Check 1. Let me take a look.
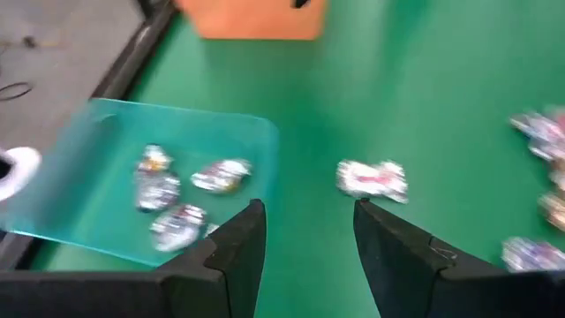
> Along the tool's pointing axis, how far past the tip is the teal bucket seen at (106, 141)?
Roughly 17.1 cm.
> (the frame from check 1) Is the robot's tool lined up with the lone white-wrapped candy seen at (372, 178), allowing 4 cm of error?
No.
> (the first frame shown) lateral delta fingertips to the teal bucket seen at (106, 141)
About 18.6 cm left.
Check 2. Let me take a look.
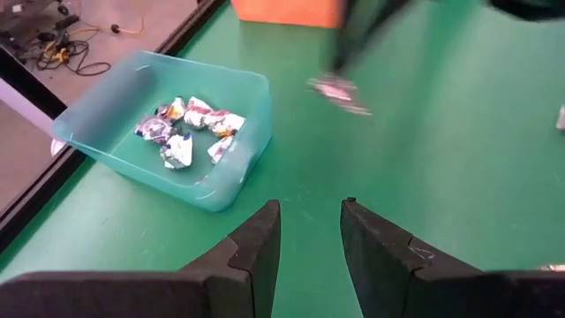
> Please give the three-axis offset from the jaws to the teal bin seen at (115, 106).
The move is 20.0 cm left, 0.5 cm up and 22.1 cm forward.
